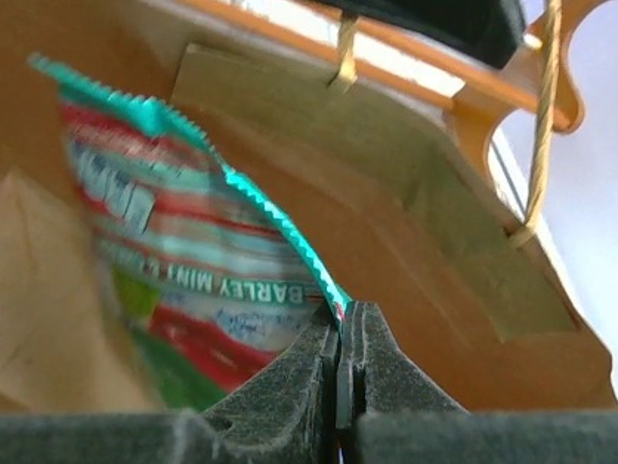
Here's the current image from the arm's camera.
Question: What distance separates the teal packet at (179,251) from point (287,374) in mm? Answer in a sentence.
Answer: As the crow flies, the teal packet at (179,251) to point (287,374) is 72 millimeters.

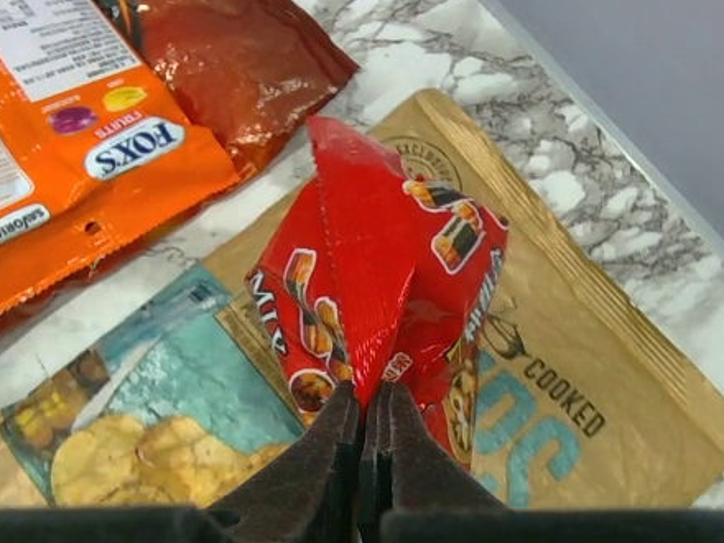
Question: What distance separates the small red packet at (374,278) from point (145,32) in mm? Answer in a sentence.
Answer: As the crow flies, the small red packet at (374,278) to point (145,32) is 221 millimeters.

